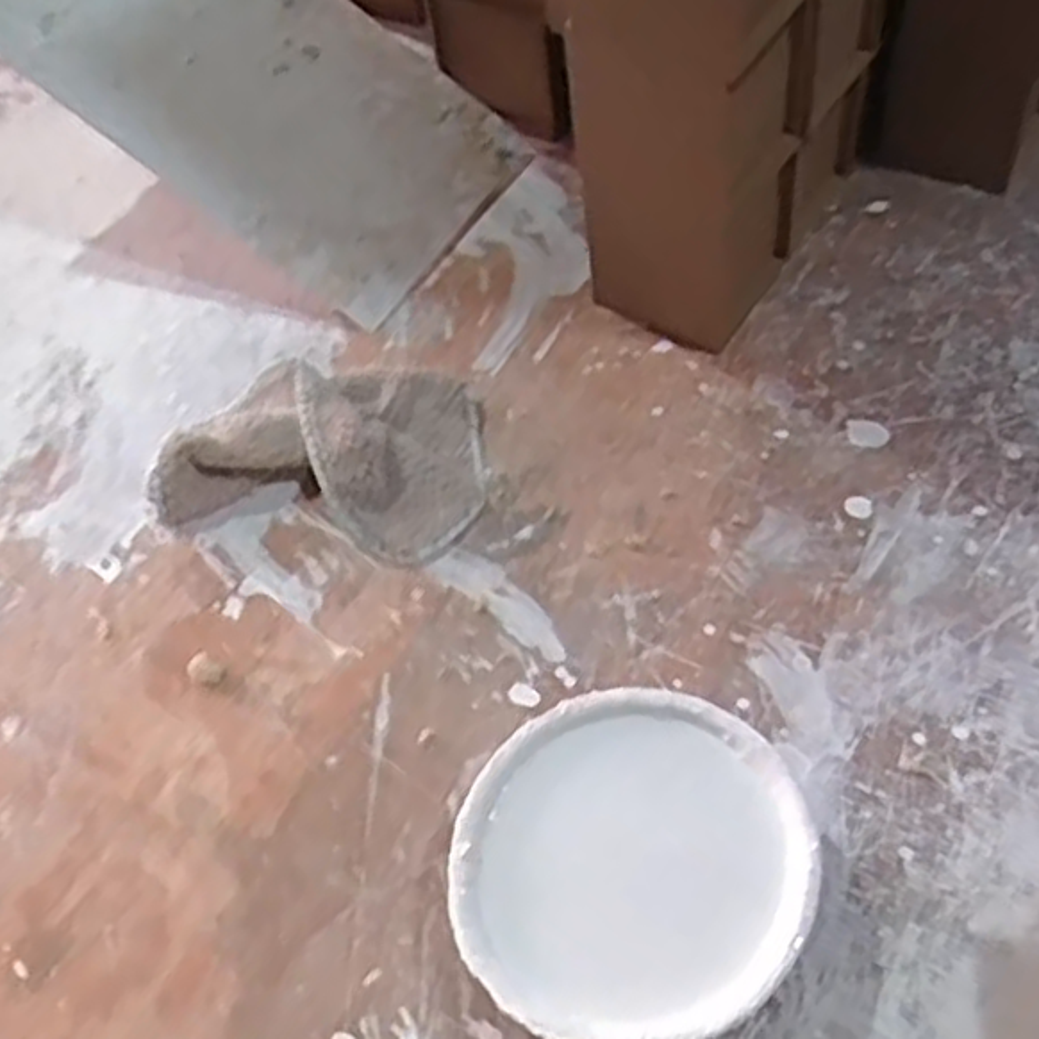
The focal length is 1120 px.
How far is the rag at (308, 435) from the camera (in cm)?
73.8
